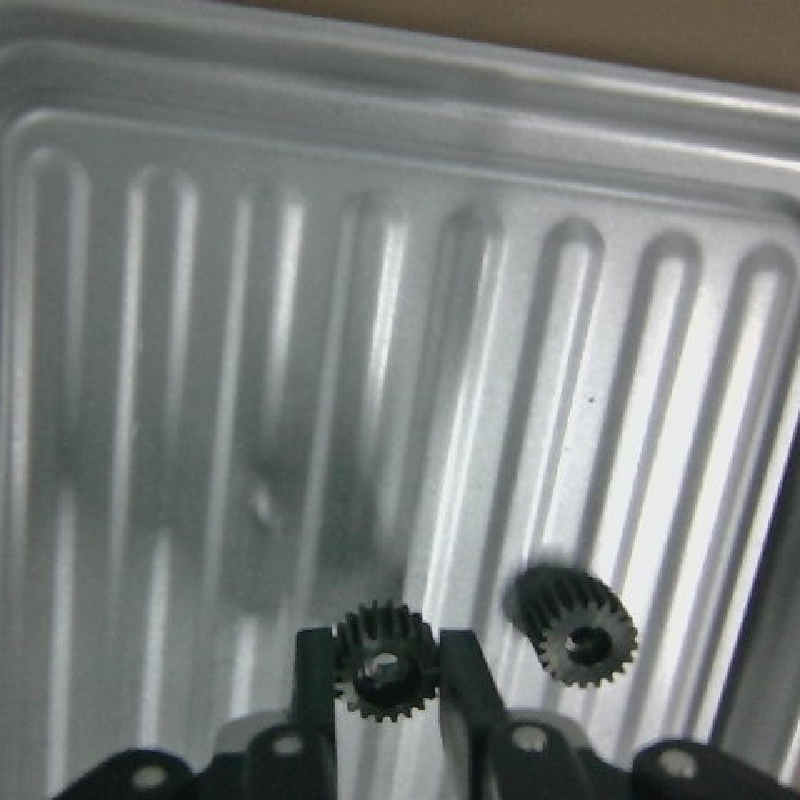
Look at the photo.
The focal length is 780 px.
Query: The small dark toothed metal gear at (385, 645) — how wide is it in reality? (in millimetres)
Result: 19
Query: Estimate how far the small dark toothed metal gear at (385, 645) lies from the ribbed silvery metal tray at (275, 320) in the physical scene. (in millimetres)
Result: 68
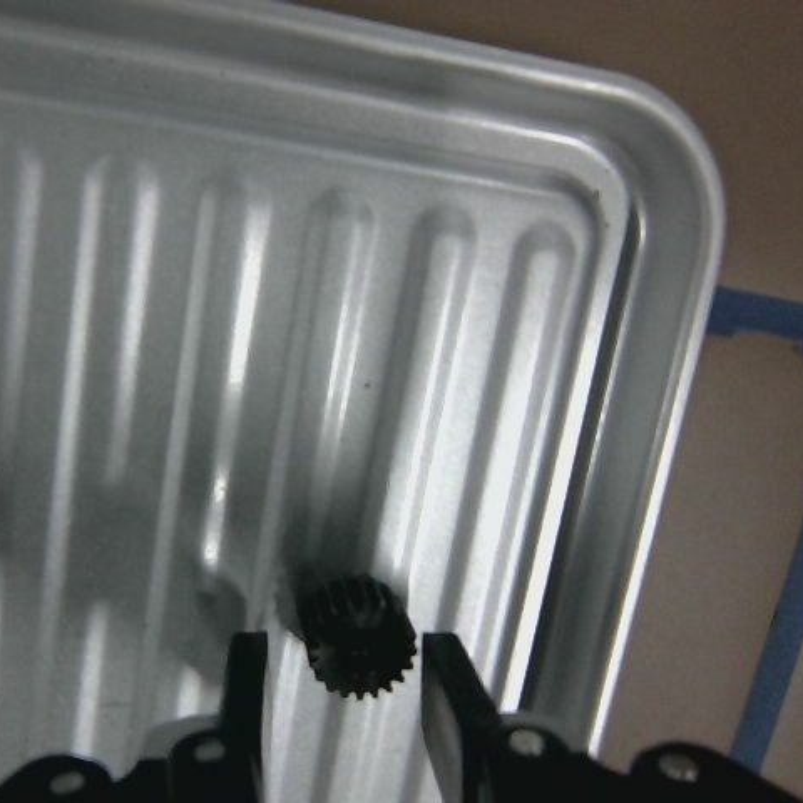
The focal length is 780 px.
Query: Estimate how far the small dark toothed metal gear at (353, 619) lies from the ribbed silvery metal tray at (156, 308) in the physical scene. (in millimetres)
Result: 70
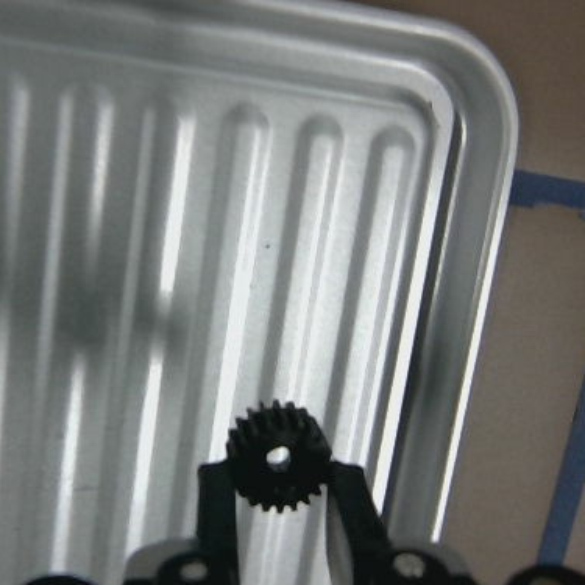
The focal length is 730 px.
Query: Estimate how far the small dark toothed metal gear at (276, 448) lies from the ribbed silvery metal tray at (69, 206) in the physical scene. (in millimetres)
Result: 78
